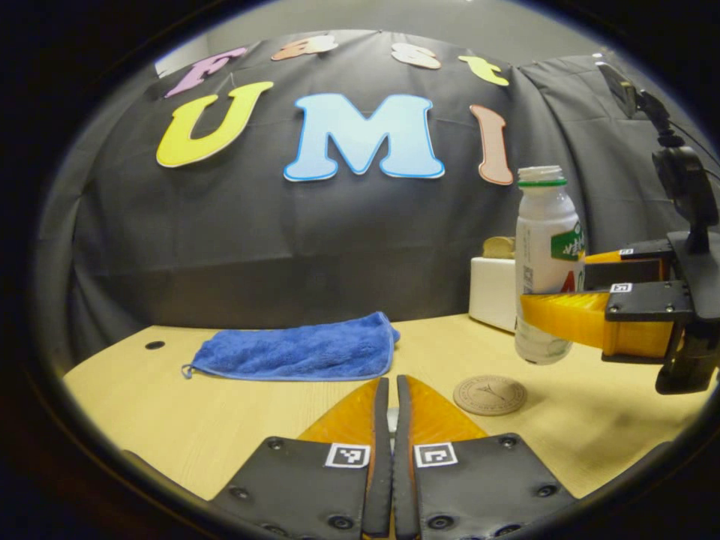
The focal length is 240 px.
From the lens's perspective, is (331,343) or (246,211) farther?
(246,211)

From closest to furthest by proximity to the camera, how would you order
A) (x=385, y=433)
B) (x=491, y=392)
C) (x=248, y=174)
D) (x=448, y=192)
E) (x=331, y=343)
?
(x=385, y=433)
(x=491, y=392)
(x=331, y=343)
(x=248, y=174)
(x=448, y=192)

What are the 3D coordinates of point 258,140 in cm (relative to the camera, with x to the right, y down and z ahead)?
(-29.0, -39.4, 52.6)

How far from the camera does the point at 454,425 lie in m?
0.073

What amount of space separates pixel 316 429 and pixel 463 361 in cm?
35.8

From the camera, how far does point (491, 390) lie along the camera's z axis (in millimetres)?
247

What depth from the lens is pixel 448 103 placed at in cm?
57.5

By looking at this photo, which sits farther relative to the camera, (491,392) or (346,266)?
(346,266)

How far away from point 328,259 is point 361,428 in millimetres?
521

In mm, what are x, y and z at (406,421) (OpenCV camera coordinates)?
(17, 72, 81)

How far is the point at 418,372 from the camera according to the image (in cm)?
34.6

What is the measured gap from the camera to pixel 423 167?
0.576m

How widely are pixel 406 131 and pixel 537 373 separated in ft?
2.318

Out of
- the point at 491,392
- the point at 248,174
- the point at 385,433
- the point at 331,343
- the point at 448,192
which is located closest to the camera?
the point at 385,433

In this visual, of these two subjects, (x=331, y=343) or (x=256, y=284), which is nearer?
(x=331, y=343)

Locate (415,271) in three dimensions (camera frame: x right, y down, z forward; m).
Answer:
(0.143, 0.003, 0.612)

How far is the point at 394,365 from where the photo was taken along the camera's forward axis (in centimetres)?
38.0

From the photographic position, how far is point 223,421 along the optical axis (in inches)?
8.06

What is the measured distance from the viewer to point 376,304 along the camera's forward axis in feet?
2.010

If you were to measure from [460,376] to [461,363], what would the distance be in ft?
0.163

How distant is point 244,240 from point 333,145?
0.350 m

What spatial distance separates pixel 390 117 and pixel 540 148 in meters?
0.574

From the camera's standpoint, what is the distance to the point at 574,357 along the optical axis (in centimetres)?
26.8
